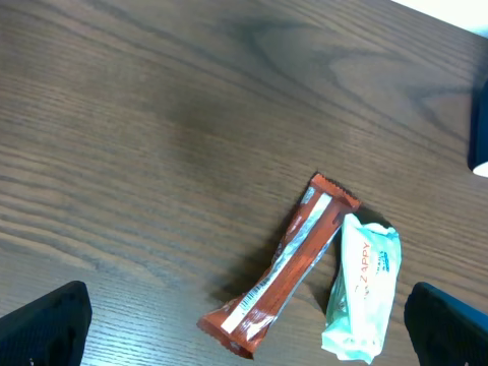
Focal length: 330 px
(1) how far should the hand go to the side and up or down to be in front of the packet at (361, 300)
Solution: Right by 3.6 inches; down by 5.1 inches
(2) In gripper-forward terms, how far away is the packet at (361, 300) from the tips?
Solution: 5.0 inches
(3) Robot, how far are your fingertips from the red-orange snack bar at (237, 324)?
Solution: 7.0 inches
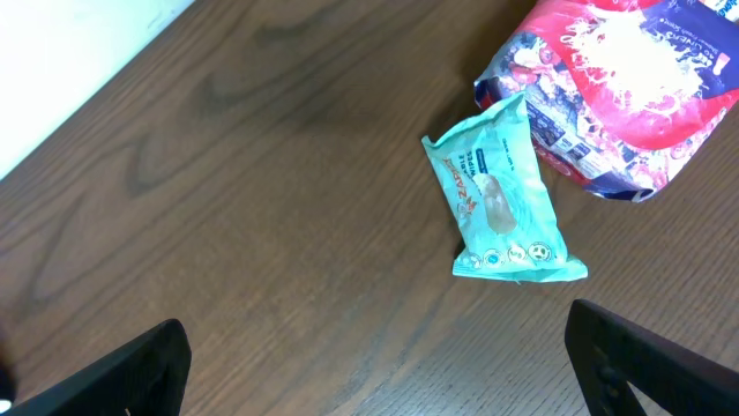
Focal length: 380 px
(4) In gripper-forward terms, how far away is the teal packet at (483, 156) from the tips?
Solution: 6.7 inches
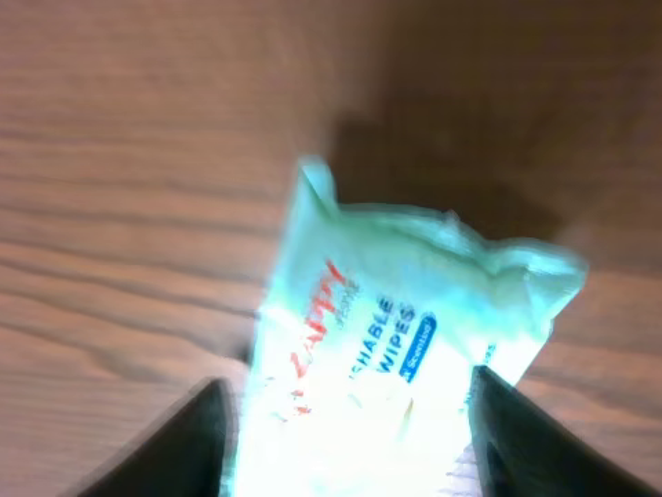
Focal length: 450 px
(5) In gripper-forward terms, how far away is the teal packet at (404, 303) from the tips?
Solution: 0.9 inches
